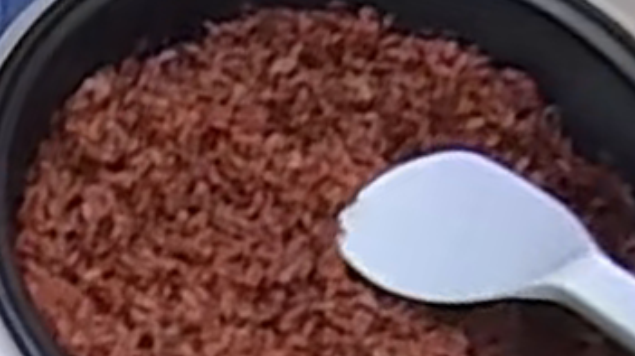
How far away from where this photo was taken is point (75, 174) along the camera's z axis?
466 millimetres

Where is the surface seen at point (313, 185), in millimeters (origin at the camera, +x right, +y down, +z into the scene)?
(-1, 3, 515)

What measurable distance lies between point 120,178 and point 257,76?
83 mm

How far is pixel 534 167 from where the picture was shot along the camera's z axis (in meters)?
0.536

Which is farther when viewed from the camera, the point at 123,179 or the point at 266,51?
the point at 266,51

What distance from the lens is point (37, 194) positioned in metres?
0.461

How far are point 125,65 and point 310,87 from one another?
2.83 inches

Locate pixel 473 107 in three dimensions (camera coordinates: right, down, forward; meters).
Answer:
(0.056, -0.025, 0.536)

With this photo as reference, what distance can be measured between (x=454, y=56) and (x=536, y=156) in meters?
0.047

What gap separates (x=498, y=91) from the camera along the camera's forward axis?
1.751ft

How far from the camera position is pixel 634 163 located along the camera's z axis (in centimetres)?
50.4

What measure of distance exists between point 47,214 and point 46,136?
3.4 cm

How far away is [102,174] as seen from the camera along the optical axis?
469mm

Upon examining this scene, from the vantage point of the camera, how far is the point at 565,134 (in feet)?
1.745

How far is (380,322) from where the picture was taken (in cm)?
48.8

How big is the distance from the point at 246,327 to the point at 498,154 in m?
0.122

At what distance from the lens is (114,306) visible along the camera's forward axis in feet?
1.501

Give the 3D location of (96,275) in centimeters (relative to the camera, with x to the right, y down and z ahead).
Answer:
(-7.2, 3.2, 46.2)

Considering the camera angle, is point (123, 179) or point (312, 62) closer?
point (123, 179)

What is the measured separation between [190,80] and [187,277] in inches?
3.05
